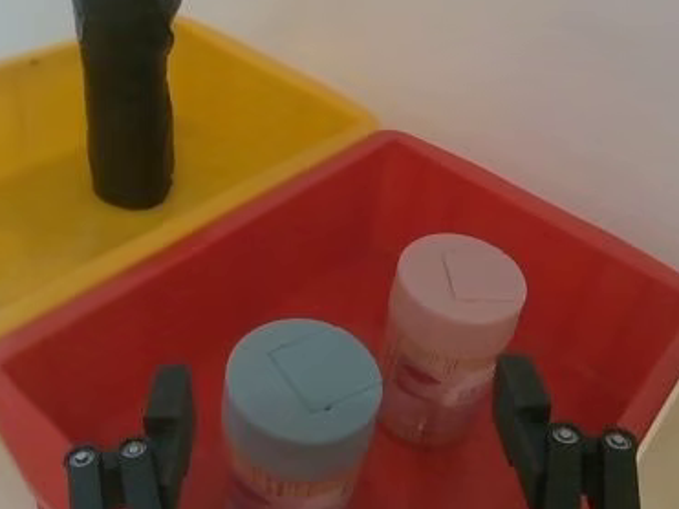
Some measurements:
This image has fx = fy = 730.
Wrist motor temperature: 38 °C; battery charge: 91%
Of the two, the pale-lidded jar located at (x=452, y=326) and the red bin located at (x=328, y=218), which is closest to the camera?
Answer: Closer: the pale-lidded jar
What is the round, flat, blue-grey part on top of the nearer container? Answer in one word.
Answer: Lid
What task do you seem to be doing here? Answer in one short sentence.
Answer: Picking or sorting containers in colored bins.
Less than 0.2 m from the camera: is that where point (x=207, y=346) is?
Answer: No.
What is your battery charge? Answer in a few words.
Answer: 91%
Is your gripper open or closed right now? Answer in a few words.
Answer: It is open.
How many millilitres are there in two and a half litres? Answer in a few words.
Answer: 2,500 millilitres
